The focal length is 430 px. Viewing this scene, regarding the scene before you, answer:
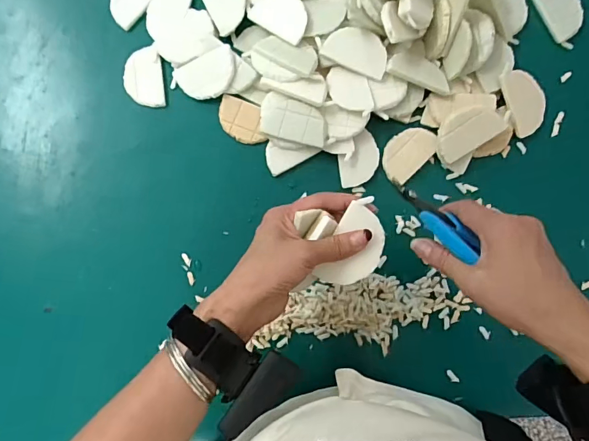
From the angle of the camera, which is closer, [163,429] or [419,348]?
[163,429]

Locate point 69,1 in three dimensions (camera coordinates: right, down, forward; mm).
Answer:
(-256, -249, 481)

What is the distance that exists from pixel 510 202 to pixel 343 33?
0.833ft

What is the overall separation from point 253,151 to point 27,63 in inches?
10.80

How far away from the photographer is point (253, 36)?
474mm

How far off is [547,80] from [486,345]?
0.965ft

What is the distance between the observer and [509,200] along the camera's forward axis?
0.471 metres

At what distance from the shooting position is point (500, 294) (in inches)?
11.37

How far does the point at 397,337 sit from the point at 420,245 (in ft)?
0.494

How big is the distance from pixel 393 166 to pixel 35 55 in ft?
1.370

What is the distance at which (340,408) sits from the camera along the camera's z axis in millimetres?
297

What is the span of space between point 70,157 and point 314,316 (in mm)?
316

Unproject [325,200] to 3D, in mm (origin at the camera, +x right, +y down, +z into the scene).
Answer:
(26, -16, 360)

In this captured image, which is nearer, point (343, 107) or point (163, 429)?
point (163, 429)

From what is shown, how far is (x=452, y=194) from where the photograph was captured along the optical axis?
46.7 cm

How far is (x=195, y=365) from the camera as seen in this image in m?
0.298

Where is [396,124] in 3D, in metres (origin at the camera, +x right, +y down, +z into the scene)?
(0.111, -0.104, 0.469)

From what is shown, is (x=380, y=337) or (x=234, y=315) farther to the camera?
(x=380, y=337)

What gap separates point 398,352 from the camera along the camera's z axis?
447 millimetres

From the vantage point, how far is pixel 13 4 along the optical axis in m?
0.480

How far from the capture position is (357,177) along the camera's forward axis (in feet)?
1.508
